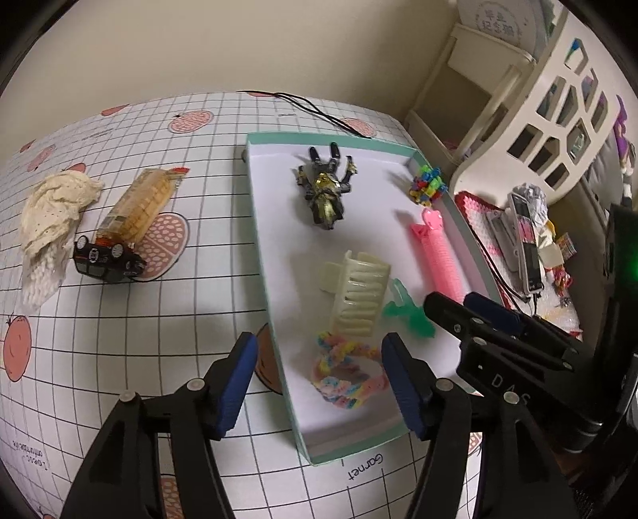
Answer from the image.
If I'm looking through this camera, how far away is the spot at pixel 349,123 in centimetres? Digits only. 34.3
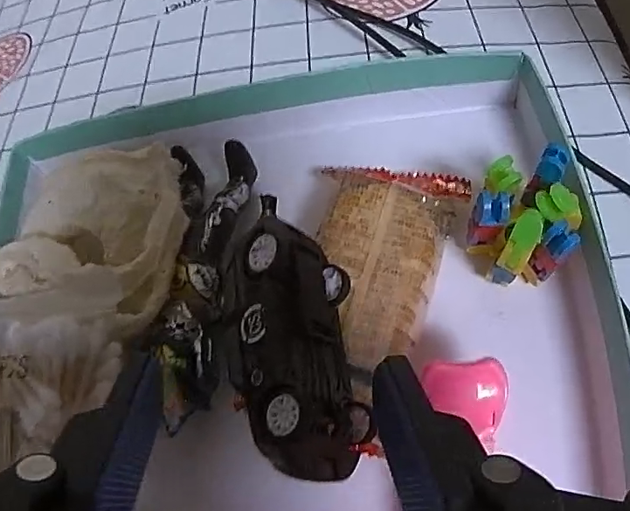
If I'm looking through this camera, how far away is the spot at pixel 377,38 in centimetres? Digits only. 24.6
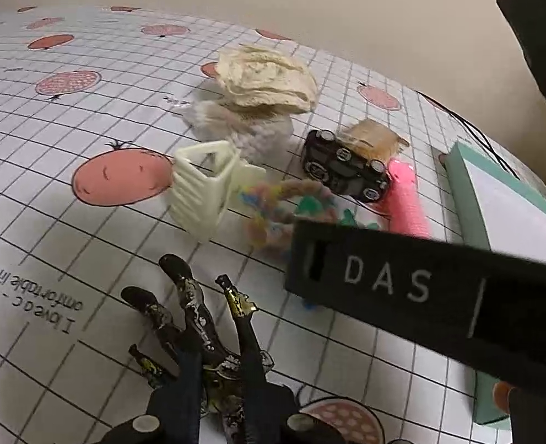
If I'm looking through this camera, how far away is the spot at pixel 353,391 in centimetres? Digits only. 15.6
